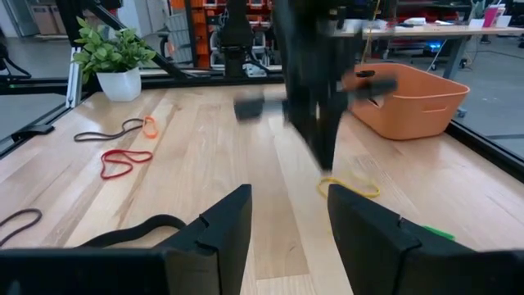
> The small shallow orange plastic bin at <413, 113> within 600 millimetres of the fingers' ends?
Yes.
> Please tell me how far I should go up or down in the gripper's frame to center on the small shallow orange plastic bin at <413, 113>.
34 millimetres down.
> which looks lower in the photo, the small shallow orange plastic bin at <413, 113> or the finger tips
The finger tips.
